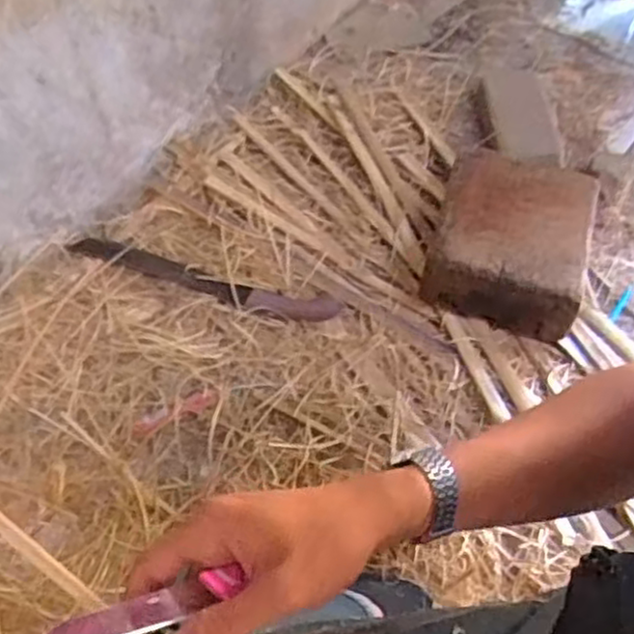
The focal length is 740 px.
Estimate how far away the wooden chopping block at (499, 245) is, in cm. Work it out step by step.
Opposite edges: (548, 163), (498, 328)
Real size ≈ 23.8 cm
Apparent size = √((548 − 498)² + (328 − 163)²) = 172 px
Distance = focal length × real size / apparent size = 740 × 23.8 / 172 = 102.4 cm
